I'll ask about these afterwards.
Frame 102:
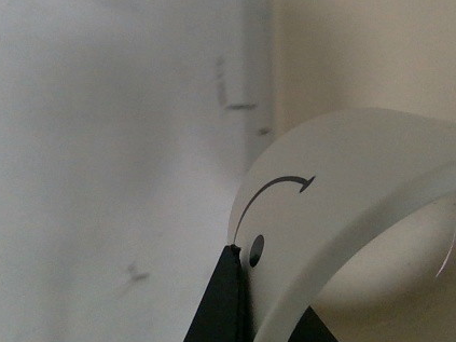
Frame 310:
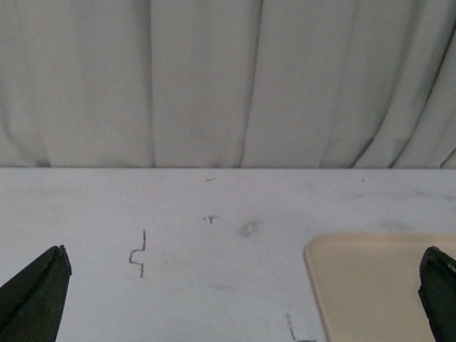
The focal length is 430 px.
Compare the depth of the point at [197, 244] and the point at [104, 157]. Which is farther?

point at [104, 157]

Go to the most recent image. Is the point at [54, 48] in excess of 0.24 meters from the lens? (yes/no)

yes

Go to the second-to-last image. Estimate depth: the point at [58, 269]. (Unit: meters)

0.218

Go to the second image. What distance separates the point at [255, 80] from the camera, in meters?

0.493

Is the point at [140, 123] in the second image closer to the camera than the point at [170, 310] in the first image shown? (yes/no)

no

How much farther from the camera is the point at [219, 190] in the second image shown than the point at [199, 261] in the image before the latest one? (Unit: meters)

0.325

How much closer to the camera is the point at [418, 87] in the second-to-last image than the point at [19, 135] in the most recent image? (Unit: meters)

0.272

